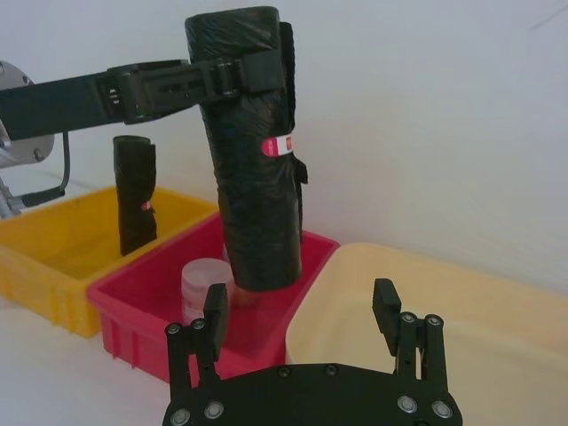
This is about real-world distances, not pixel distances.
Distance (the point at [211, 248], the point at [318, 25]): 32.9cm
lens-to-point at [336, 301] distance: 44.5cm
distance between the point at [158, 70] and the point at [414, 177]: 38.3cm
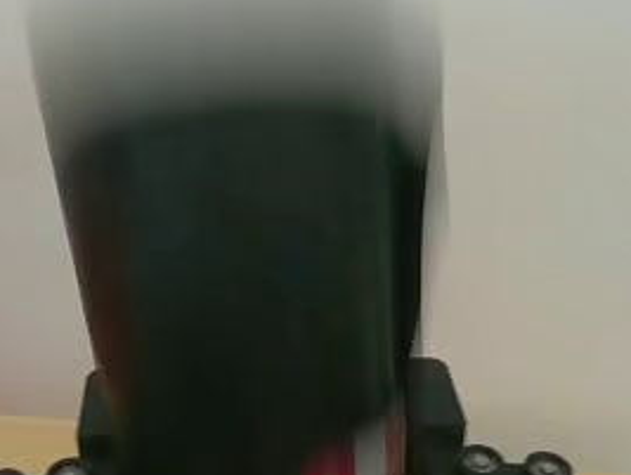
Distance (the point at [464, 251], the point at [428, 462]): 24.0cm
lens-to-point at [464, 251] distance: 38.9cm
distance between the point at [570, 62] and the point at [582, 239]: 7.4cm
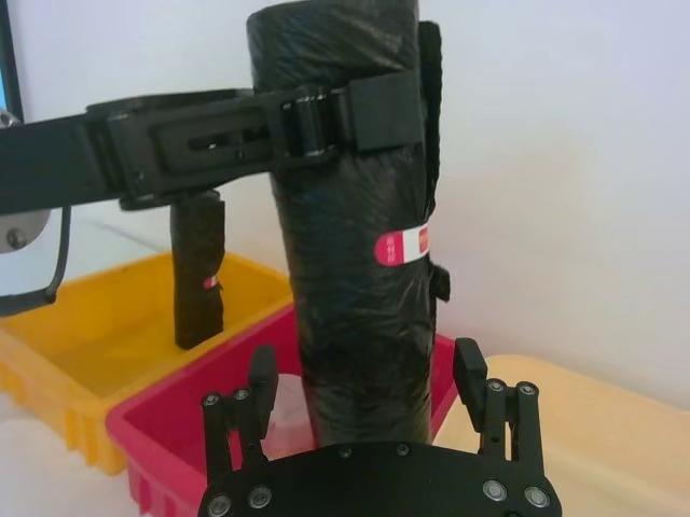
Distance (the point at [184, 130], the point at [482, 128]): 34.7cm
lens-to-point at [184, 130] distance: 10.3cm
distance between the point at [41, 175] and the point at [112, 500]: 25.9cm
